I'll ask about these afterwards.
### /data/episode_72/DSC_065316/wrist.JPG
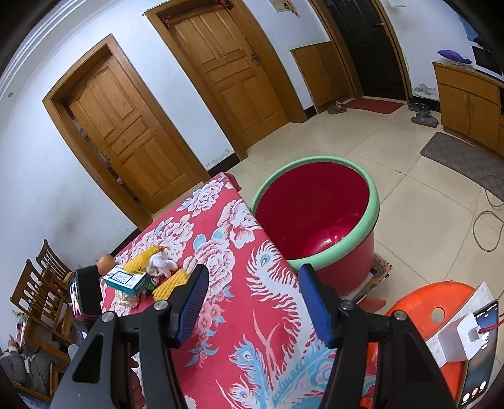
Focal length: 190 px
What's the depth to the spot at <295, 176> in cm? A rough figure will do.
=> In camera coordinates, the spot at <295, 176> has a depth of 41 cm.
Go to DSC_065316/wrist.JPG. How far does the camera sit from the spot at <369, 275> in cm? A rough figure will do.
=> The estimated depth of the spot at <369, 275> from the camera is 39 cm.
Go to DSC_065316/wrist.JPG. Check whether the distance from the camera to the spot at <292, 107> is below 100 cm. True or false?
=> False.
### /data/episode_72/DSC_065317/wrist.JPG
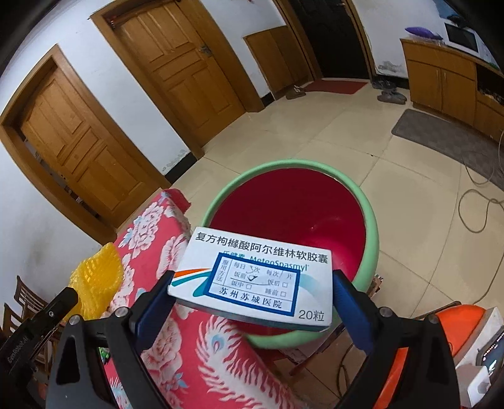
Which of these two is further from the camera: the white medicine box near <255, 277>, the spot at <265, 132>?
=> Of the white medicine box near <255, 277> and the spot at <265, 132>, the one with the larger depth is the spot at <265, 132>.
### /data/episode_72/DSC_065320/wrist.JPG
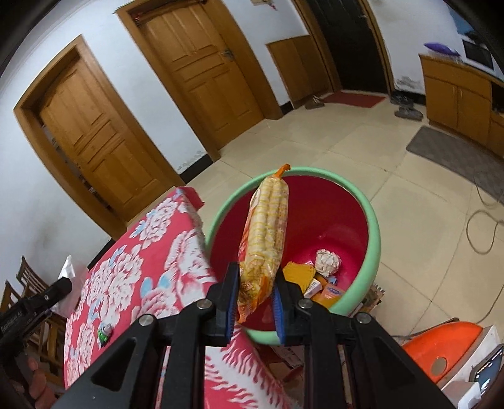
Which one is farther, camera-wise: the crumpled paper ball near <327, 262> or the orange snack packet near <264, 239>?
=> Comparing the crumpled paper ball near <327, 262> with the orange snack packet near <264, 239>, the object at greater depth is the crumpled paper ball.
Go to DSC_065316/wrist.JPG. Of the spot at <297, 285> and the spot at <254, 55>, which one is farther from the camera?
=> Depth comparison of the spot at <254, 55> and the spot at <297, 285>: the farther is the spot at <254, 55>.
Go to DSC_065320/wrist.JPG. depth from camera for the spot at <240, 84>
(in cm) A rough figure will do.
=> The camera depth at the spot at <240, 84> is 182 cm.
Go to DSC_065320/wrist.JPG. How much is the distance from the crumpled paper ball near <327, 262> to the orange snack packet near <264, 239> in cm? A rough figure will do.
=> distance from the crumpled paper ball near <327, 262> to the orange snack packet near <264, 239> is roughly 31 cm
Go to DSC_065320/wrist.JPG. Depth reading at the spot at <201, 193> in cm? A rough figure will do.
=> Looking through the camera, the spot at <201, 193> is about 156 cm away.
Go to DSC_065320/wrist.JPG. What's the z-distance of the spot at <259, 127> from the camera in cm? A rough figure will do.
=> The estimated depth of the spot at <259, 127> from the camera is 204 cm.
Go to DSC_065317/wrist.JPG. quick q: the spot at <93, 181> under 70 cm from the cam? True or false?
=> False.
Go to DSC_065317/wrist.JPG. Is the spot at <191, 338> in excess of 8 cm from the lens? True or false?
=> True.
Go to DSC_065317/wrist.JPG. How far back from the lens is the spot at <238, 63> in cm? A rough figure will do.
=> The spot at <238, 63> has a depth from the camera of 151 cm.
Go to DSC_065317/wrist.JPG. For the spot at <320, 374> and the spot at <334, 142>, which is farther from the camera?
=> Between the spot at <320, 374> and the spot at <334, 142>, the more distant from the lens is the spot at <334, 142>.
